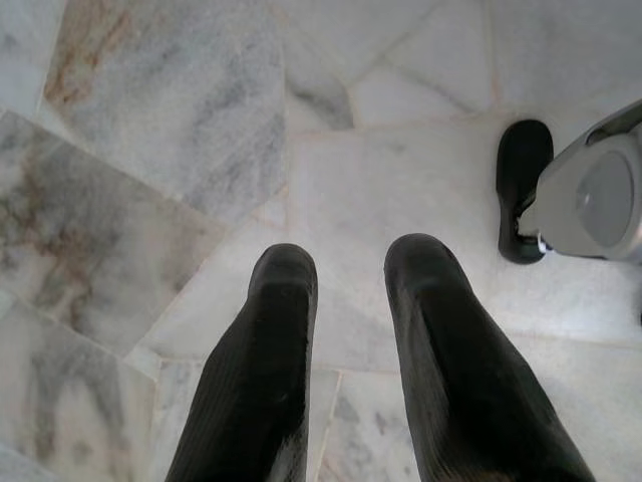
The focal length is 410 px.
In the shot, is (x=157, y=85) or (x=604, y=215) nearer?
(x=604, y=215)

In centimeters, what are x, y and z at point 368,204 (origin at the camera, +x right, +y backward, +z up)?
(6.6, -62.6, 5.9)

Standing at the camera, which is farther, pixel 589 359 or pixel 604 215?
pixel 589 359

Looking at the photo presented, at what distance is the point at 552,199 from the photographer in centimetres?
33.1

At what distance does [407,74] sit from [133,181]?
1.565 ft

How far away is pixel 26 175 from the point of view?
2.346 feet

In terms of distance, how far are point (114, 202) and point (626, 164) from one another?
714 mm

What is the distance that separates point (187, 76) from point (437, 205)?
1.444 feet

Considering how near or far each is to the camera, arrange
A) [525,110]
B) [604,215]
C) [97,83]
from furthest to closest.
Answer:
[97,83] → [525,110] → [604,215]

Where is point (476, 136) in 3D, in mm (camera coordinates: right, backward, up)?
(217, -579, 153)

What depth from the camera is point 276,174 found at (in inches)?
25.20

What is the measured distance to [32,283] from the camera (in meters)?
0.757

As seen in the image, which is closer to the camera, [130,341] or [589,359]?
[589,359]

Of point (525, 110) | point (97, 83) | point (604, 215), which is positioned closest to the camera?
point (604, 215)

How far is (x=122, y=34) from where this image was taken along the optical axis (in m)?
0.641

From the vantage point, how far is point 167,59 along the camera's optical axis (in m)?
0.636

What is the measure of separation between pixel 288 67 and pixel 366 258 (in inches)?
12.41

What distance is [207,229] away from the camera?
681 millimetres

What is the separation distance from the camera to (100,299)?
0.745 metres

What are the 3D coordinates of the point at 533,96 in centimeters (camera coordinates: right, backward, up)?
(28.7, -55.6, 20.2)

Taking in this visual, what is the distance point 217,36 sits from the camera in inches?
24.23

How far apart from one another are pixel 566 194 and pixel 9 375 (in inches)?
39.73
